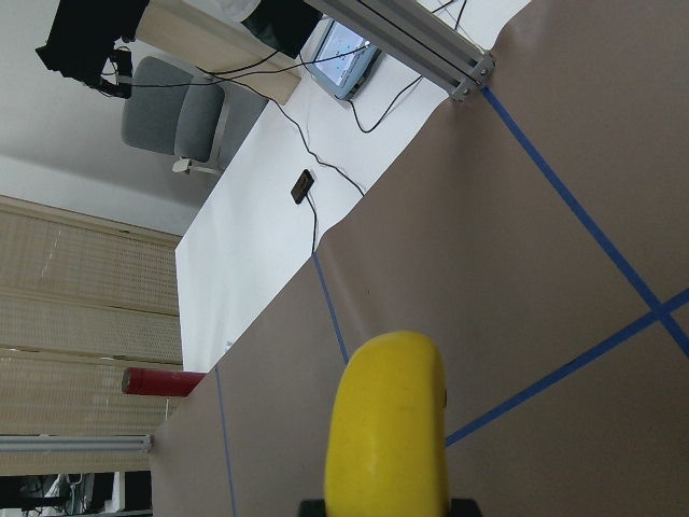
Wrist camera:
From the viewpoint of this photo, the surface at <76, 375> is one hundred eighty-four centimetres away.
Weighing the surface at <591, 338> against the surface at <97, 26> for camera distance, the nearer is the surface at <591, 338>.
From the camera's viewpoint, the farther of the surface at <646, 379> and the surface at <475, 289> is the surface at <475, 289>.
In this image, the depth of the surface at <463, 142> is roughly sixty-six centimetres.
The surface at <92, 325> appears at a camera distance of two hundred two centimetres.
